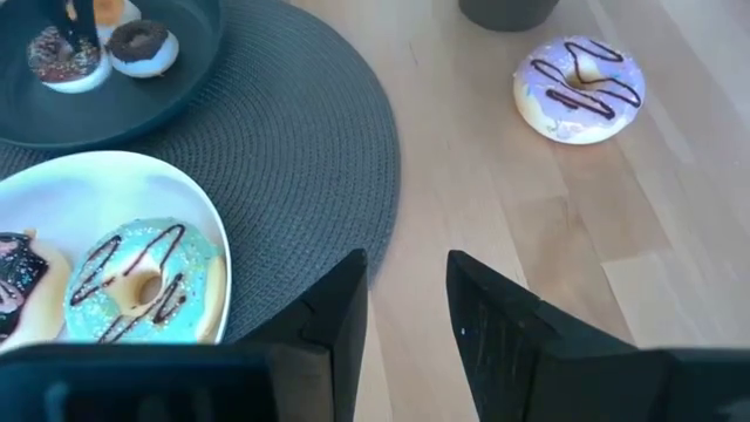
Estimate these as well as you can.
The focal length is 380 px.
Prompt: If this photo were rotated 180 degrees, which would then sit nearer the top edge, the lilac-iced donut at (579, 86) or the tiny sprinkled donut at (157, 247)?
Response: The tiny sprinkled donut.

Prompt: To slide the lilac-iced donut at (579, 86) until it touches the tiny sprinkled donut at (157, 247), which way, right or left, must the lilac-iced donut at (579, 86) be pushed as seen in the image?
Response: Left.

Prompt: In a coordinate system for this image where y increases upward, would the tiny sprinkled donut at (157, 247) get a higher y value than the lilac-iced donut at (579, 86)?
Response: No.

Prompt: True or false: from the camera, it is false that the tiny sprinkled donut at (157, 247) is left of the lilac-iced donut at (579, 86)?
Response: False.

